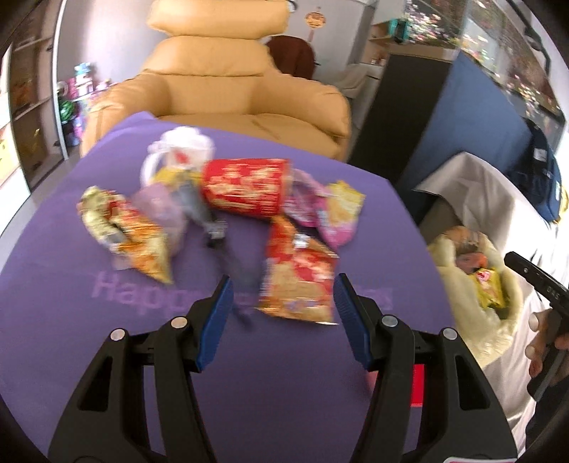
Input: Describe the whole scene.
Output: Several colorful packets and other small items lie spread out on a purple tabletop, with dark gripper fingers reaching in from the bottom edge. A tan padded armchair stands behind the table, and a pale yellow container holding some items is on the right. A hand holding a dark object is partly visible at the right edge.
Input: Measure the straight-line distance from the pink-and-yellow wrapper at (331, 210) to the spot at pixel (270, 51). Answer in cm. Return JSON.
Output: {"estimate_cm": 195.3}
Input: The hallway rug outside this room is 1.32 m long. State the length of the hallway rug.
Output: The hallway rug is 1.32 m long.
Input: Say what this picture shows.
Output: A dark two-fingered gripper reaches over a purple tabletop scattered with colorful wrappers and other small items, with a tan armchair behind it.
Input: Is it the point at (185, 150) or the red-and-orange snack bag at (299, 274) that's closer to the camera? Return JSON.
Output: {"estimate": "red-and-orange snack bag"}
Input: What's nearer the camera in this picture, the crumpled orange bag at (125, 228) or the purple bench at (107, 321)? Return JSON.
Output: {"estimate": "purple bench"}
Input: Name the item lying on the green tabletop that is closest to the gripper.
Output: The tabletop is purple, not green.
